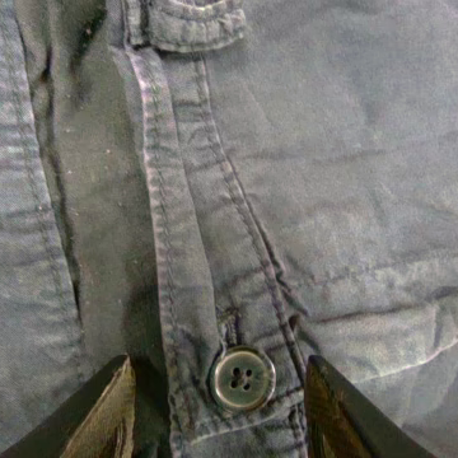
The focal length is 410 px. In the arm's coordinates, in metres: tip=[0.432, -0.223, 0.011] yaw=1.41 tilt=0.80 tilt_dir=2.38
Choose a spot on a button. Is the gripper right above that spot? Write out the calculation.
Button: pixel (242, 379)
Going straight down, the gripper lands at: (191, 367)
Offset right in the picture ≈ 0.014 m
Offset up in the picture ≈ -0.003 m
Picture right, in the arm's axes = (cos(yaw), sin(yaw)) = (cos(1.41), sin(1.41)) = (0.160, 0.987)
Picture up, in the arm's axes = (-sin(yaw), cos(yaw)) = (-0.987, 0.160)
Move = offset right × picture right + offset up × picture up = 0.014 × (0.160, 0.987) + (-0.003) × (-0.987, 0.160) = (0.005, 0.013) m
Target = tip + move = (0.432, -0.223) + (0.005, 0.013) = (0.437, -0.210) m
Length of the move = √(0.005² + 0.013²) = 0.014 m
Lined up (within 0.02 m)? 0.014 < 0.02, so yes
